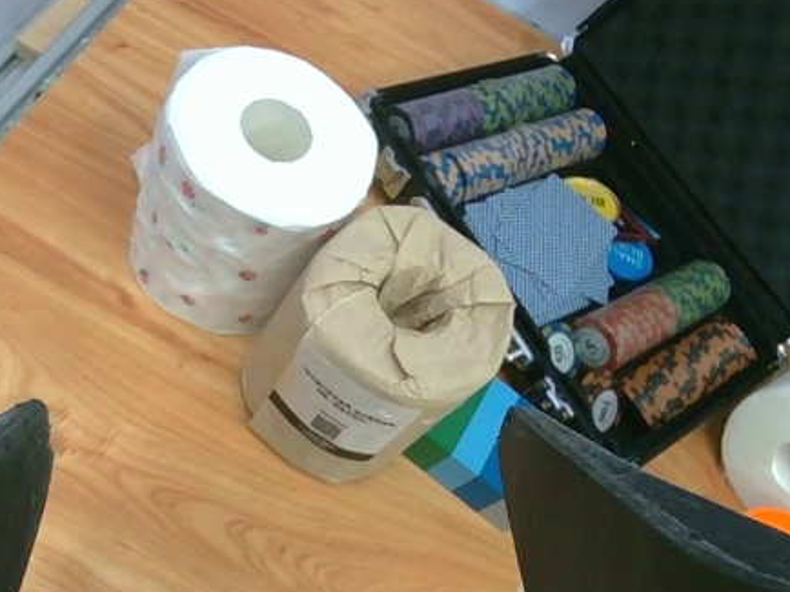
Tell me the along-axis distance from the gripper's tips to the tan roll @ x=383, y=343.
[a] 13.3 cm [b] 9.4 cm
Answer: [a] 13.3 cm
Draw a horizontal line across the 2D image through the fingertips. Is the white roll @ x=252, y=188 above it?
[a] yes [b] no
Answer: [a] yes
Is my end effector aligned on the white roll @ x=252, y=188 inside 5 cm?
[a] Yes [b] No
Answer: [b] No
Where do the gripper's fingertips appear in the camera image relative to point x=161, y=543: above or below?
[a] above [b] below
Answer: [a] above
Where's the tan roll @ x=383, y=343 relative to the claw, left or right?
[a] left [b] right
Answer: [b] right
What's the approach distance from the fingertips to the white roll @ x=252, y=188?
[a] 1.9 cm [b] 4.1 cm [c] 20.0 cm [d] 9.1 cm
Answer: [c] 20.0 cm
